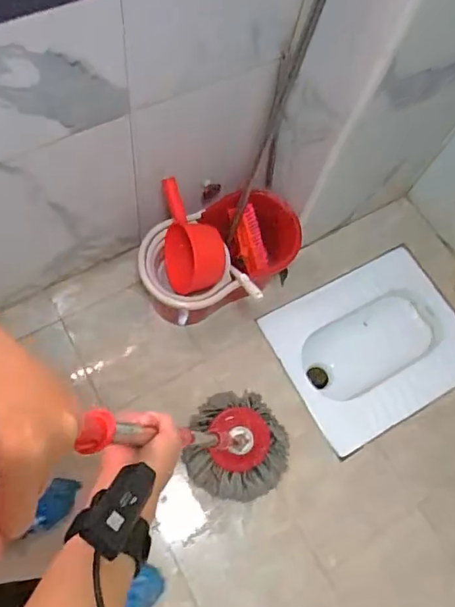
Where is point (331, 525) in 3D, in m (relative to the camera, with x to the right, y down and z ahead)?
(0.242, 0.519, 1.203)

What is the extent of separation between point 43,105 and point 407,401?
3.822 ft

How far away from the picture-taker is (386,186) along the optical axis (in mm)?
1426

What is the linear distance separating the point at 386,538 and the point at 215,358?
587mm

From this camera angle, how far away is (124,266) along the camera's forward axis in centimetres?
140.0

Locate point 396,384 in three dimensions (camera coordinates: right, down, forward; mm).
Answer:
(470, 223, 1417)

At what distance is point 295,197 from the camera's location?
4.151 ft

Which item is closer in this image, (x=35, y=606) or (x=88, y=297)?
(x=35, y=606)

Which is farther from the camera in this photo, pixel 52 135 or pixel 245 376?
pixel 245 376

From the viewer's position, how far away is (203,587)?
1157 millimetres

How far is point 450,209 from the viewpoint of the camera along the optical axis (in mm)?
1403

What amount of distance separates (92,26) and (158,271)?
2.114 ft

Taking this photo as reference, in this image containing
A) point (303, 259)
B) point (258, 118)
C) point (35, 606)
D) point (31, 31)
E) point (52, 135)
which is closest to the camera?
point (35, 606)

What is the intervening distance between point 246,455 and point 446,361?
0.647 m

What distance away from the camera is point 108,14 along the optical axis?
2.349 feet

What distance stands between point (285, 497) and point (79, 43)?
1.072m

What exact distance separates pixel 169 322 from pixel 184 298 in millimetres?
182

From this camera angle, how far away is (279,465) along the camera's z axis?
1264 mm

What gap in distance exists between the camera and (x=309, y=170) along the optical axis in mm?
1191

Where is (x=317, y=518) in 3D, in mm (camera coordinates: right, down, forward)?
(213, 506, 1212)

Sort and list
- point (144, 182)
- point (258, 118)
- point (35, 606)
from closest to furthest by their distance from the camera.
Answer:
point (35, 606)
point (258, 118)
point (144, 182)

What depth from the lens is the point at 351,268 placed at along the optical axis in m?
1.494

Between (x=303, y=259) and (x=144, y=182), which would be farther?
(x=303, y=259)
